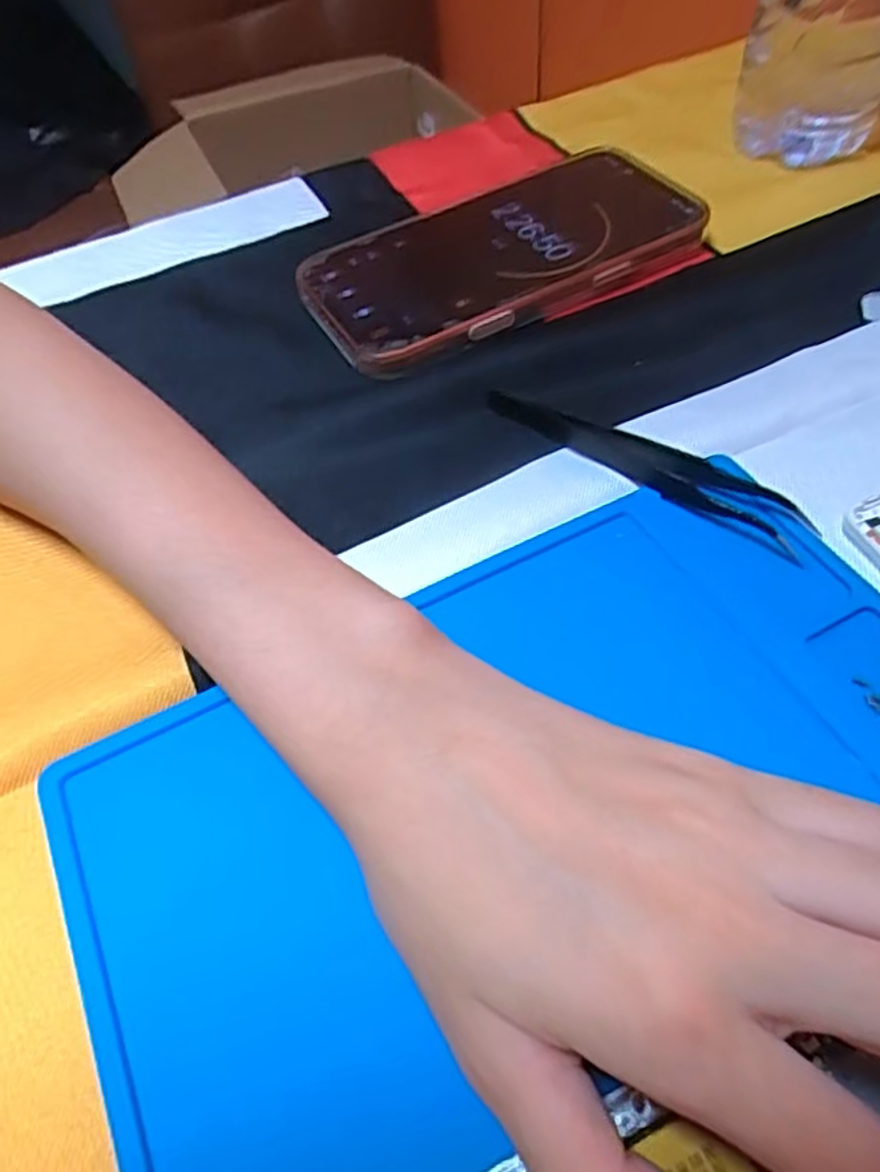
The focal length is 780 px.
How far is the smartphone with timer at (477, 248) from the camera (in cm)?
32.8
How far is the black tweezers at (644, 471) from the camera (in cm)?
25.5
